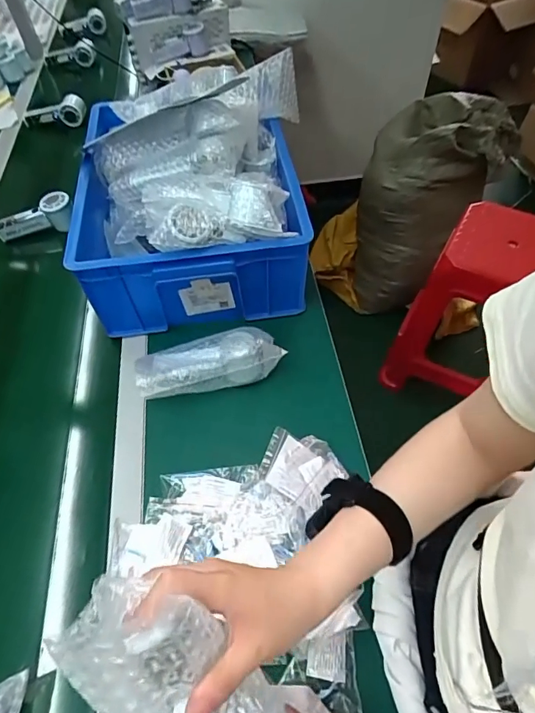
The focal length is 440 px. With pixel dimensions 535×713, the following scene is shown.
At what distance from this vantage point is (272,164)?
0.735 metres

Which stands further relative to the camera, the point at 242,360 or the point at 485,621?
the point at 242,360

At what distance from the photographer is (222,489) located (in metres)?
0.576

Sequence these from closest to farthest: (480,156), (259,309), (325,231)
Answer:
(259,309)
(480,156)
(325,231)

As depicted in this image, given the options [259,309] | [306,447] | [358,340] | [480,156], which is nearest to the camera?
[306,447]

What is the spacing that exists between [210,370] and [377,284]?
1.142m

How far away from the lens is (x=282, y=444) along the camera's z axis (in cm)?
56.4

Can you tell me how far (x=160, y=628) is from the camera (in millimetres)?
231

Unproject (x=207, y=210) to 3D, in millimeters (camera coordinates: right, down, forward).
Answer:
(-79, -193, 586)

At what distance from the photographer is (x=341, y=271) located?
66.92 inches

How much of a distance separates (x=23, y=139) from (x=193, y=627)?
4.242ft

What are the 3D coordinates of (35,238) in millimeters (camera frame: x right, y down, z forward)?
(-479, -243, 915)

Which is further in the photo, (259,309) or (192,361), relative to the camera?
(259,309)

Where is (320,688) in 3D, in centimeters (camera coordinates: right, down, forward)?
(5.4, 33.7, 44.9)

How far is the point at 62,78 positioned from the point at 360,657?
1608mm

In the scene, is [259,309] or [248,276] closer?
[248,276]

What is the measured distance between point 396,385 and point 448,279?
0.482 meters

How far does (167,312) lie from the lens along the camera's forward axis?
0.703m

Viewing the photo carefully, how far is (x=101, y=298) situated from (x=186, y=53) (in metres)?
0.859

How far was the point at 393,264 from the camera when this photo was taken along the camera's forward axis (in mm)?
1571

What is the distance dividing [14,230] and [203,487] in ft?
2.155

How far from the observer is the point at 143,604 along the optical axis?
0.257 meters

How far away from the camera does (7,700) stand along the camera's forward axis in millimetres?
430
